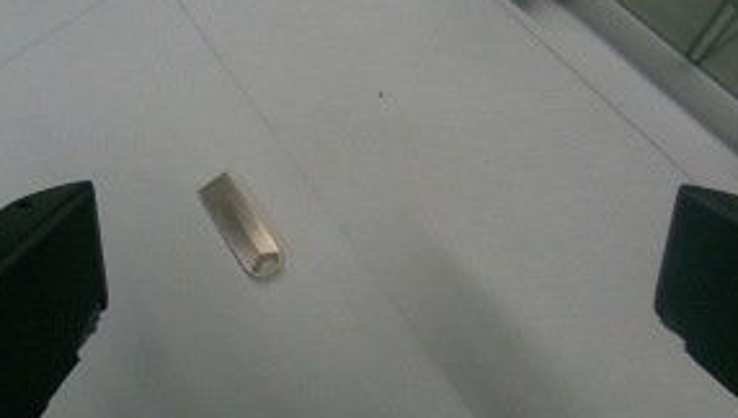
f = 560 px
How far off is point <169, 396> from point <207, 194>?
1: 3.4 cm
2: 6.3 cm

2

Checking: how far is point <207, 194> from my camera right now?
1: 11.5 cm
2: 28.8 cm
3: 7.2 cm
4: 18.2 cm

4

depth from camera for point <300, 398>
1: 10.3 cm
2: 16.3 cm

2

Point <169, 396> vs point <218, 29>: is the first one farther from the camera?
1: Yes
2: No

2

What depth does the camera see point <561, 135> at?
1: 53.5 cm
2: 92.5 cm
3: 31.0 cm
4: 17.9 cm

4

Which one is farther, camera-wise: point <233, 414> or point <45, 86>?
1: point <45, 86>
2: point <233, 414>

1

